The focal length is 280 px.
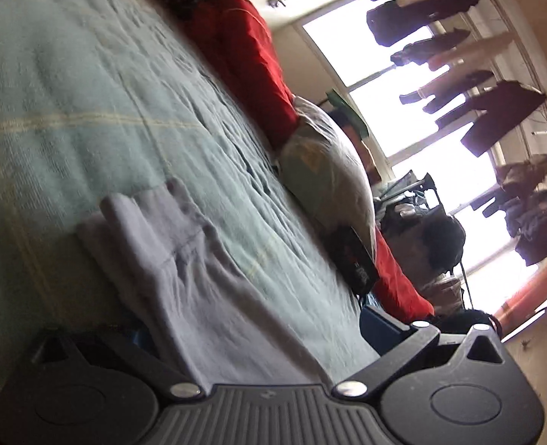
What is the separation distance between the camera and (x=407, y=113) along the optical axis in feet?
7.59

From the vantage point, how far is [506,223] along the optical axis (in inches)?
69.53

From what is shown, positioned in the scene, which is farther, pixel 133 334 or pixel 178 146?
pixel 178 146

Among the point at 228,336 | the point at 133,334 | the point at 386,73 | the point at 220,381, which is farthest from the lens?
the point at 386,73

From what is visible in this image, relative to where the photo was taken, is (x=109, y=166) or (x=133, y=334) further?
(x=109, y=166)

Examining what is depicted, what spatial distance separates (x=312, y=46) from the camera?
2.17 m

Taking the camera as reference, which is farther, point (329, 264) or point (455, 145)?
point (455, 145)

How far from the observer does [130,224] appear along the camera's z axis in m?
0.11

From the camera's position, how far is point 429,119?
7.573 feet

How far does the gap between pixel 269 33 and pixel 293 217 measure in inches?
32.16

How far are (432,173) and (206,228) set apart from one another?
285.0 cm

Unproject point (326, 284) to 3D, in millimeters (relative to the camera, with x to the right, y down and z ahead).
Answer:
(99, 114, 510)

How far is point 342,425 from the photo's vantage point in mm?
46

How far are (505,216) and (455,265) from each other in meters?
0.68

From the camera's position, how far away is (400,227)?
1875mm

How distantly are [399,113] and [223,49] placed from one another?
85.48 inches

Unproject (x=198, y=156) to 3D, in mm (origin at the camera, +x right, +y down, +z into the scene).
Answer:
(-73, -65, 264)

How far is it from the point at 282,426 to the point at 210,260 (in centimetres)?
13.4

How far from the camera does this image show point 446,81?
4.959 feet

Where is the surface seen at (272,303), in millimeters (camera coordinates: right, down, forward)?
(-1, 72, 248)

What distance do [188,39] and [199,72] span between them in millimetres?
238

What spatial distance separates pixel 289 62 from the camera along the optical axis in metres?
2.22

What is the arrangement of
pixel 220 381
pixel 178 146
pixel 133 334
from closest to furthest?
pixel 133 334
pixel 220 381
pixel 178 146
